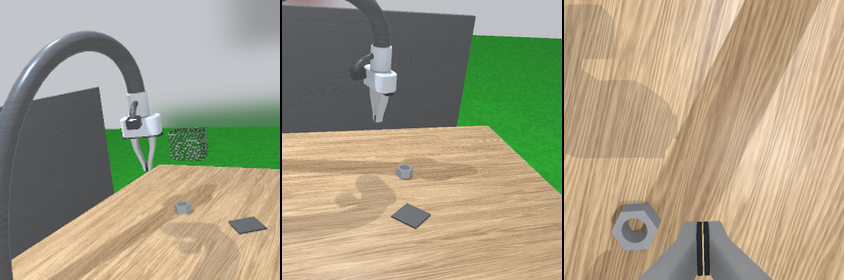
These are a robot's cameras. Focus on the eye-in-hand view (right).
**Is the nut less than 0.07m from the gripper's fingertips? Yes or no?**
no

